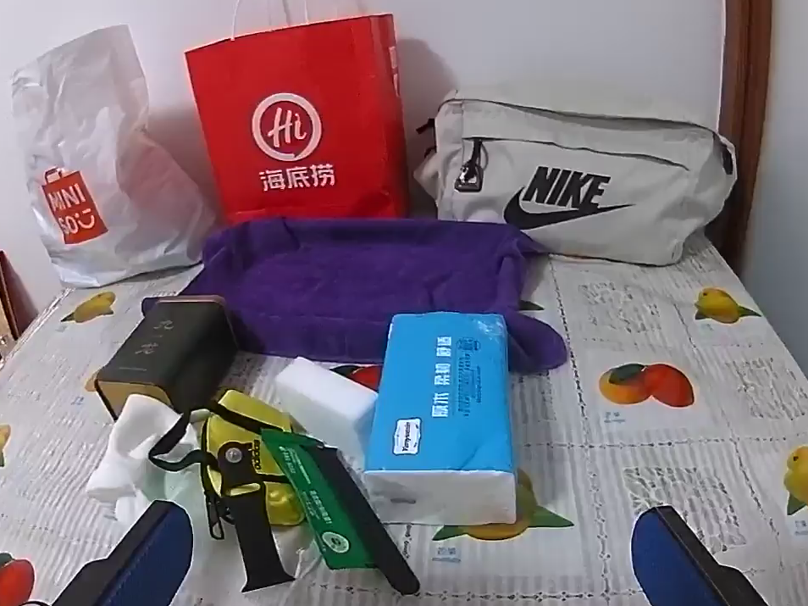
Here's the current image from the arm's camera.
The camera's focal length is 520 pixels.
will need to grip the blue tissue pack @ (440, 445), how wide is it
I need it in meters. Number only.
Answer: 0.084
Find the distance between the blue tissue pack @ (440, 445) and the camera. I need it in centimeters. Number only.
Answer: 30.1
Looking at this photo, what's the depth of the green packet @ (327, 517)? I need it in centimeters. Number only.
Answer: 30.3
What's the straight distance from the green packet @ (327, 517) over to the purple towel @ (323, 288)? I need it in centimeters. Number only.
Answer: 30.4
